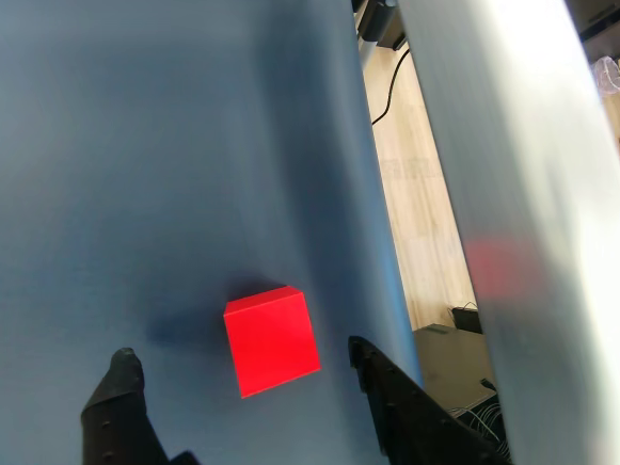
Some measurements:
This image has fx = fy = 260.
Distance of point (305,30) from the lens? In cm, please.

17.8 centimeters

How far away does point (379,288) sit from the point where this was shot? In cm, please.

17.7 centimeters

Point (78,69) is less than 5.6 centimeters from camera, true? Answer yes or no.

No

